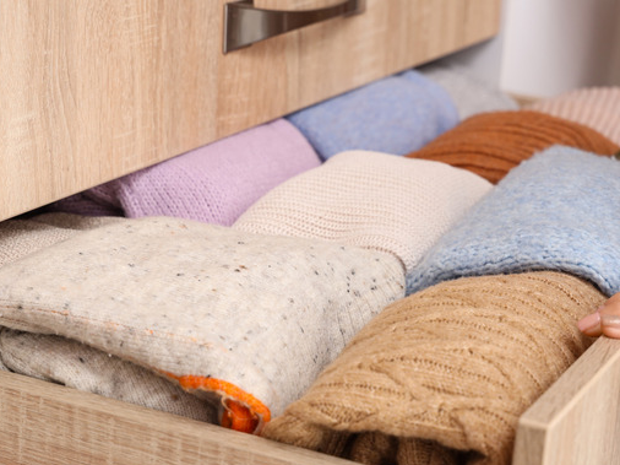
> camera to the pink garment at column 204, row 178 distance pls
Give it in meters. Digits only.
1.156
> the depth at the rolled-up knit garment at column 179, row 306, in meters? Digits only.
0.891
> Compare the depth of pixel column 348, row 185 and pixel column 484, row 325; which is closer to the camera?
pixel column 484, row 325
